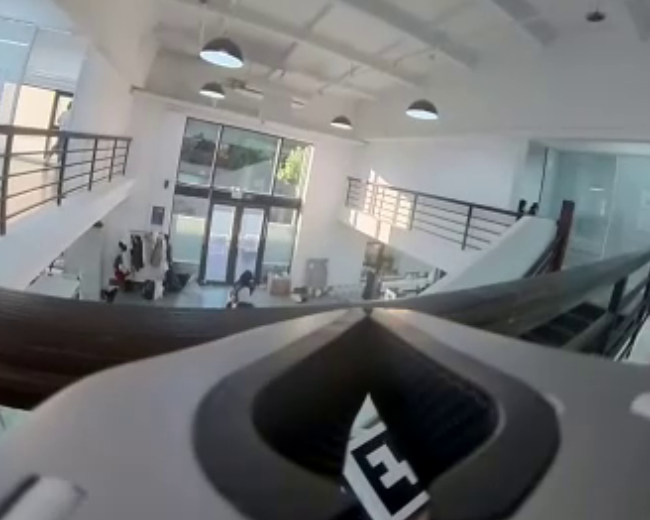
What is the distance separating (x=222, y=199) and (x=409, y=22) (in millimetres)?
5819

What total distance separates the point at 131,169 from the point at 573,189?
918.5 cm

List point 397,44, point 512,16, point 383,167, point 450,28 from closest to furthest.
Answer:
point 512,16 < point 450,28 < point 397,44 < point 383,167

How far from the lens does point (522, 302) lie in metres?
0.353

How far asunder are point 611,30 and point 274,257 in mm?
8472

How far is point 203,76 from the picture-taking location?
18.684ft

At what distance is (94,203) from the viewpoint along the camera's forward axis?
3815 millimetres

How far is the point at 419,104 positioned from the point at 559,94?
2.039 metres

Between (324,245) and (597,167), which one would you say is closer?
(597,167)

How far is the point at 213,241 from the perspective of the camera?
7.622 metres

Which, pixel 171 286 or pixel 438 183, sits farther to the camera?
pixel 171 286

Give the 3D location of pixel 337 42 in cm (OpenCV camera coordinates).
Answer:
(13.0, -369.5, 424.8)

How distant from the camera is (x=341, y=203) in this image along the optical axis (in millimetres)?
7960

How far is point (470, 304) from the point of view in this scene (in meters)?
0.314

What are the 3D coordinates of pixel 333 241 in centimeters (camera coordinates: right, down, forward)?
(23.5, -50.2, 827.0)

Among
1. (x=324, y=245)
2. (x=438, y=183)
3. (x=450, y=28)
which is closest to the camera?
(x=450, y=28)

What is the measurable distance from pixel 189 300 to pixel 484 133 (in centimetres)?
718.9

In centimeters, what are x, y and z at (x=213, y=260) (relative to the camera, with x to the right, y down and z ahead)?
(-288.9, 9.6, 781.8)

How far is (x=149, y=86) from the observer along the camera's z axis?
547.4cm

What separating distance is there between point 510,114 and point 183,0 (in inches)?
212.08

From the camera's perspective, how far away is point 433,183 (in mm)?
5464

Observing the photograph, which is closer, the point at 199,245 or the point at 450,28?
the point at 450,28

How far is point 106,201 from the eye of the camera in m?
4.444
